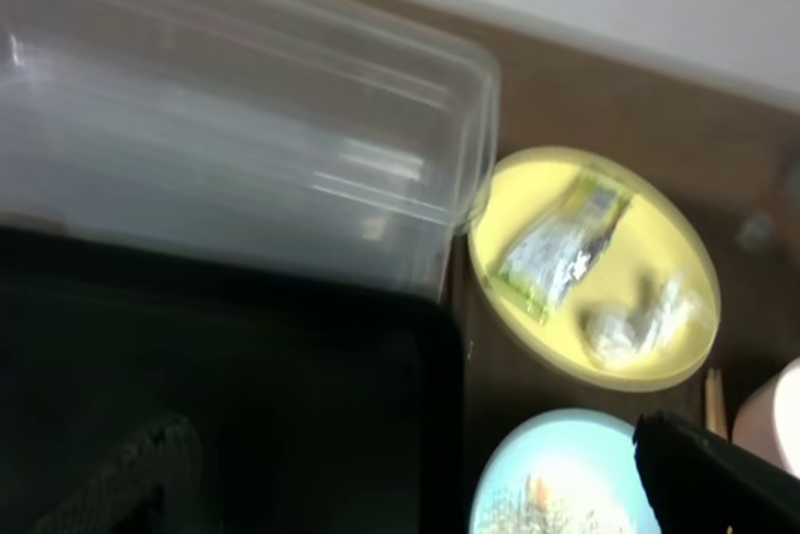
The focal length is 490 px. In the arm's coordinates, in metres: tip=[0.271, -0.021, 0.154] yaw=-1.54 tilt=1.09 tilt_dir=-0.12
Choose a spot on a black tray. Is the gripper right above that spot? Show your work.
Black tray: at (104, 340)
Going straight down, the gripper lands at: (318, 530)
Gap right in the image ≈ -0.116 m
Gap up in the image ≈ 0.080 m
Image right, in the arm's axes = (cos(yaw), sin(yaw)) = (cos(-1.54), sin(-1.54)) = (0.031, -1.000)
Image up, in the arm's axes = (-sin(yaw), cos(yaw)) = (1.000, 0.031)
Move = gap right × image right + gap up × image up = -0.116 × (0.031, -1.000) + 0.080 × (1.000, 0.031) = (0.076, 0.118) m
New position = tip + move = (0.271, -0.021) + (0.076, 0.118) = (0.347, 0.097) m
Length of the move = √(0.076² + 0.118²) = 0.140 m
Lined up (within 0.02 m)? 0.140 ≥ 0.02, so no
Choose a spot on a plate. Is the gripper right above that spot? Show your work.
Plate: at (656, 248)
Going straight down, the gripper lands at: (318, 530)
Gap right in the image ≈ 0.229 m
Gap up in the image ≈ 0.193 m
Image right, in the arm's axes = (cos(yaw), sin(yaw)) = (cos(-1.54), sin(-1.54)) = (0.031, -1.000)
Image up, in the arm's axes = (-sin(yaw), cos(yaw)) = (1.000, 0.031)
Move = gap right × image right + gap up × image up = 0.229 × (0.031, -1.000) + 0.193 × (1.000, 0.031) = (0.200, -0.223) m
New position = tip + move = (0.271, -0.021) + (0.200, -0.223) = (0.471, -0.244) m
Length of the move = √(0.200² + (-0.223)²) = 0.300 m
Lined up (within 0.02 m)? 0.300 ≥ 0.02, so no
